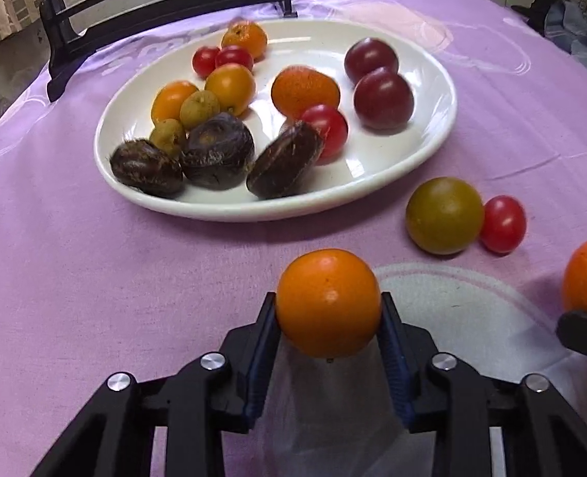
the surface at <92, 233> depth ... 7 in
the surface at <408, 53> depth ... 9 in
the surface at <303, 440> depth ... 4 in
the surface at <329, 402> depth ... 5 in
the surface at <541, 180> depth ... 7 in
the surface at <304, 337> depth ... 4 in
